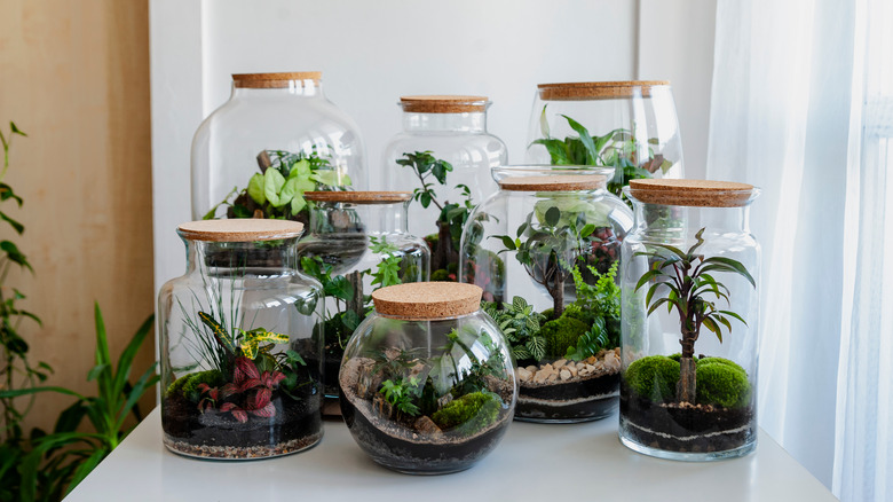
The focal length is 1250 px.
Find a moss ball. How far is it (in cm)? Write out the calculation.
Pixel: (653, 377)
Edges: (623, 376), (678, 378)
Size in the image = √((678 - 623)² + (378 - 376)²) = 55 px
Physical size ≈ 5.9 cm
Distance from the camera = focal length · physical size / size in the image = 1250 · 5.9 / 55 = 134.1 cm
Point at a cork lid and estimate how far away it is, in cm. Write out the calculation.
Pixel: (693, 193)
Edges: (629, 190), (757, 194)
Size in the image = √((757 - 629)² + (194 - 190)²) = 128 px
Physical size ≈ 13.5 cm
Distance from the camera = focal length · physical size / size in the image = 1250 · 13.5 / 128 = 131.8 cm
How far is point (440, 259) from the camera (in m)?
1.646
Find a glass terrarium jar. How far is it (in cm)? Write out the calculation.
Pixel: (690, 320)
Edges: (688, 457), (690, 180)
Size in the image = √((690 - 688)² + (457 - 180)²) = 277 px
Physical size ≈ 29.7 cm
Distance from the camera = focal length · physical size / size in the image = 1250 · 29.7 / 277 = 134.0 cm
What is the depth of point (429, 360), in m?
1.262
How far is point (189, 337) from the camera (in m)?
1.373
